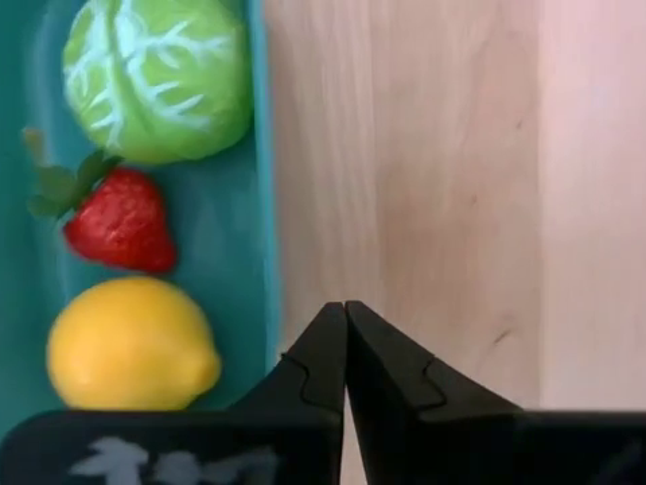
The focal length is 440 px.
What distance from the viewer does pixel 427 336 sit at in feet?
0.458

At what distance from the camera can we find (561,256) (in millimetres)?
133

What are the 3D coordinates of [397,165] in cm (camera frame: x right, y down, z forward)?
(2.3, -2.4, 13.6)

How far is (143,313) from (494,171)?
0.357ft

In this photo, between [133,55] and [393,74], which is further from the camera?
[393,74]

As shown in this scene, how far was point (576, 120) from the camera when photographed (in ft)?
0.423

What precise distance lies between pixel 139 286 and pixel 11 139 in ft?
0.231

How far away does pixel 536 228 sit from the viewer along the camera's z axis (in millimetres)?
133

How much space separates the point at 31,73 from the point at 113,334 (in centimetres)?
9.6

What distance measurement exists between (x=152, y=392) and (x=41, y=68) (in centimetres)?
11.3

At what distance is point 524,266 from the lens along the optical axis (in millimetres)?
134

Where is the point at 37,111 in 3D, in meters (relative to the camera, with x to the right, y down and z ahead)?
(-0.097, -0.045, 0.141)

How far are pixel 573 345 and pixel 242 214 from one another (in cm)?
10.9

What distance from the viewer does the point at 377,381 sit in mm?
73

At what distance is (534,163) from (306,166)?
68 mm

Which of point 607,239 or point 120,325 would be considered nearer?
point 120,325

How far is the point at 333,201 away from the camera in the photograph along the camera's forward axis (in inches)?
5.46

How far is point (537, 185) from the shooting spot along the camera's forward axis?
132mm

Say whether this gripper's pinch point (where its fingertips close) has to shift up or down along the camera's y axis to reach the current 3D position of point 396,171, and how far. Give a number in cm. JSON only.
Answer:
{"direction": "up", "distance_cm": 4.1}

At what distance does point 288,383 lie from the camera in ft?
0.208

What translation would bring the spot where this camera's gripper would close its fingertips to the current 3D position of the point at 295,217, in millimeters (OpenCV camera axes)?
(-13, -27, 31)

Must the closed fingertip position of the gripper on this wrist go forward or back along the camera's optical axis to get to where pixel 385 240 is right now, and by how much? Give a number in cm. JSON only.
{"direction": "forward", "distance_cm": 2.9}

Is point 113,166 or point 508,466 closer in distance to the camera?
point 508,466

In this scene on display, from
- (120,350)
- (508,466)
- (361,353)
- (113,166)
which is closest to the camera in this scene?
(508,466)

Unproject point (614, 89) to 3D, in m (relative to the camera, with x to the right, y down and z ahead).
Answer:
(0.082, -0.043, 0.127)

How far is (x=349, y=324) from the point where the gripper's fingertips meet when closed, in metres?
0.020

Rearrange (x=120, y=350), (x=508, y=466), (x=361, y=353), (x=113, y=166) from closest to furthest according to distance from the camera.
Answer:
1. (x=508, y=466)
2. (x=361, y=353)
3. (x=120, y=350)
4. (x=113, y=166)
